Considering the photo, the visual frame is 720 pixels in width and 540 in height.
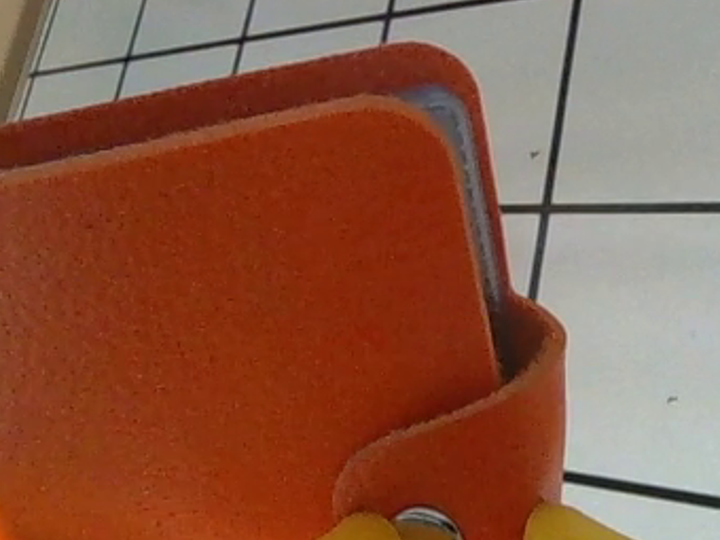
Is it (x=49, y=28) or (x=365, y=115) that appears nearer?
(x=365, y=115)

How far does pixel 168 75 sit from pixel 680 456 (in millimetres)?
362

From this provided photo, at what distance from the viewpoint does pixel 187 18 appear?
0.505 m

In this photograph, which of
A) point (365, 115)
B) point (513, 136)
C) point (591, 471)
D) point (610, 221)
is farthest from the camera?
point (513, 136)

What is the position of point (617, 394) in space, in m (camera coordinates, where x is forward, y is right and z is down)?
(0.287, 0.090, 0.044)

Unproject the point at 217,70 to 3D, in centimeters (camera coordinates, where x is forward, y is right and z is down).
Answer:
(47.3, -7.8, -11.1)

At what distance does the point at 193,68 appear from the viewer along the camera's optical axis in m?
0.486

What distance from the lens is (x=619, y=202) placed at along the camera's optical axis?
0.307 meters

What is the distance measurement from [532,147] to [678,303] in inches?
3.60

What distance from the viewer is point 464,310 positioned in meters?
0.083

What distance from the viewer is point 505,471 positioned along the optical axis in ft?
0.286

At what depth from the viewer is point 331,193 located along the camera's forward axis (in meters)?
0.078

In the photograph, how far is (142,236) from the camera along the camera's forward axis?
0.262 ft

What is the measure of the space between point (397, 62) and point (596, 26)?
10.93 inches

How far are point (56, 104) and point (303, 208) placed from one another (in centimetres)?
53.1

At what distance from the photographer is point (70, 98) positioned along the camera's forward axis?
0.555 meters

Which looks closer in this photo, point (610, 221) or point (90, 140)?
point (90, 140)

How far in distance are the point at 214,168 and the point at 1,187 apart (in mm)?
19

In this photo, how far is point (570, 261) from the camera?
1.024ft

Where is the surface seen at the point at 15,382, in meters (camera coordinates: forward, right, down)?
(0.086, -0.034, 0.011)

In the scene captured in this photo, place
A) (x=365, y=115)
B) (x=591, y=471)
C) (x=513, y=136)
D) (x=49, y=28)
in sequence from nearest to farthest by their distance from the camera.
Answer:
(x=365, y=115) < (x=591, y=471) < (x=513, y=136) < (x=49, y=28)

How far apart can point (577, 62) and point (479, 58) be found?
4.8 centimetres

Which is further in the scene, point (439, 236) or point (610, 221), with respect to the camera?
point (610, 221)
